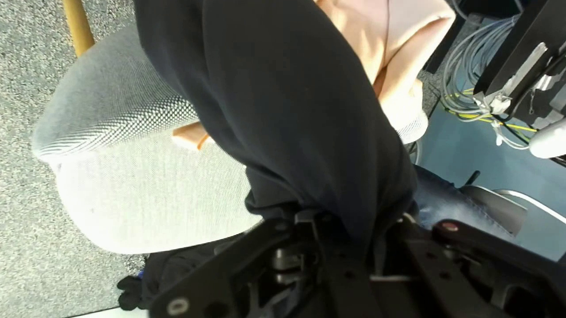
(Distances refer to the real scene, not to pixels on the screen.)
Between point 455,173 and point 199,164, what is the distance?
118.0 centimetres

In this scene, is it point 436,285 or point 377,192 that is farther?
point 377,192

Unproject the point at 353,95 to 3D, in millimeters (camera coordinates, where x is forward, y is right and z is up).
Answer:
(119, 25, 24)

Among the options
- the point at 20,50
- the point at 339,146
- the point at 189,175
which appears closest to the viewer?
the point at 339,146

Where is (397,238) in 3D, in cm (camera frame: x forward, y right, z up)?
(11.2, 3.9, -2.7)

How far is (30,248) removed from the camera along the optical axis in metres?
1.06

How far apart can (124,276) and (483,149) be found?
1.53 meters

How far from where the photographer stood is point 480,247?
10.8 cm

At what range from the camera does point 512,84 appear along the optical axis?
0.36 meters

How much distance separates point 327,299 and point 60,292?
1479mm

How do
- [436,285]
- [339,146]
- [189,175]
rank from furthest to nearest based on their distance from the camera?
1. [189,175]
2. [339,146]
3. [436,285]

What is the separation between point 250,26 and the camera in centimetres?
12.6

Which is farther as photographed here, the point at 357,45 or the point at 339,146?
the point at 357,45

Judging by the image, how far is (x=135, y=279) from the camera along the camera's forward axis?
1.33 meters

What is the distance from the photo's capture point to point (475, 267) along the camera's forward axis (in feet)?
0.36

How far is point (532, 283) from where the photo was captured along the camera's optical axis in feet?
0.31

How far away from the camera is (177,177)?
0.63 meters

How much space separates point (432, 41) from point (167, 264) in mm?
1362

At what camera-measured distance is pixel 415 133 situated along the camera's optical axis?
1.195 feet

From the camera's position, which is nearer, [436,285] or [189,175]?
[436,285]

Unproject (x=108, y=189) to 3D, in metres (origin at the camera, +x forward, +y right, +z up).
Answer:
(0.579, -0.313, -0.051)

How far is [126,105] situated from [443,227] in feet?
0.69

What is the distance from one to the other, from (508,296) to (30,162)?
3.782 feet
